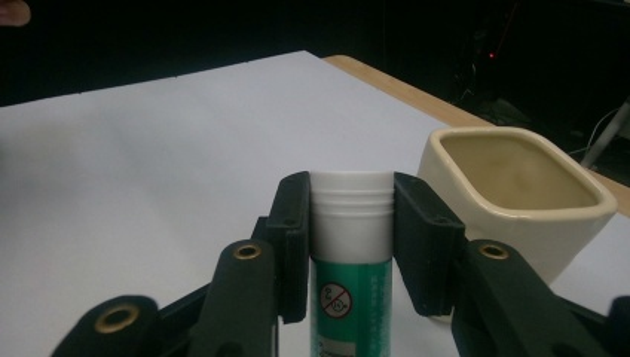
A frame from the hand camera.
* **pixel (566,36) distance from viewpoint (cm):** 153
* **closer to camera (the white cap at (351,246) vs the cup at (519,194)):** white cap
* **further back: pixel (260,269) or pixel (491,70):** pixel (491,70)
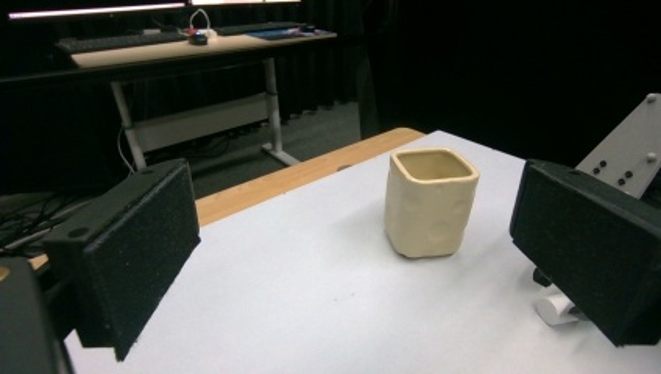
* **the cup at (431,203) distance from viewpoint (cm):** 35
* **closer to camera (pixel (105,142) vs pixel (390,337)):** pixel (390,337)
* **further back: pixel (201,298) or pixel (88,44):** pixel (88,44)
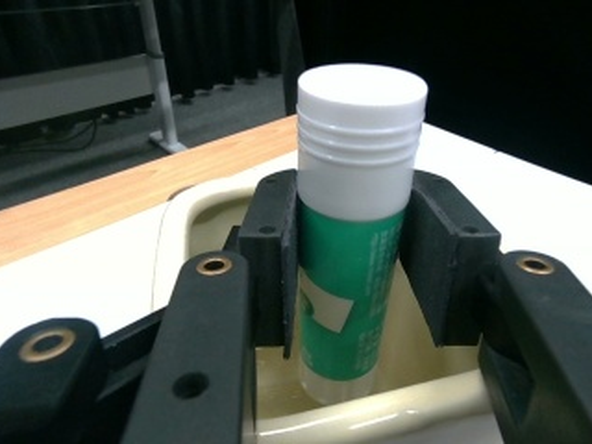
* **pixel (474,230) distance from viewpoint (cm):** 7
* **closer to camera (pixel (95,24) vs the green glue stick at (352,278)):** green glue stick at (352,278)
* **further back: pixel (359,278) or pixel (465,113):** pixel (465,113)
